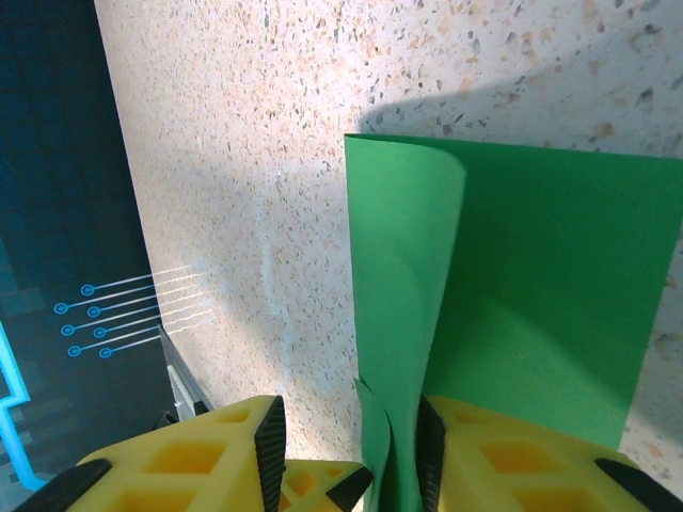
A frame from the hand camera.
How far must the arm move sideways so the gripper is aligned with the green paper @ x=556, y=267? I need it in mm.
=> right: 47 millimetres
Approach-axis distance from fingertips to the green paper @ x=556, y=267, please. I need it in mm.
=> 16 millimetres
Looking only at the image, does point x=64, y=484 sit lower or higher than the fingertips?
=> lower
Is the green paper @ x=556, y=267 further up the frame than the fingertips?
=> yes
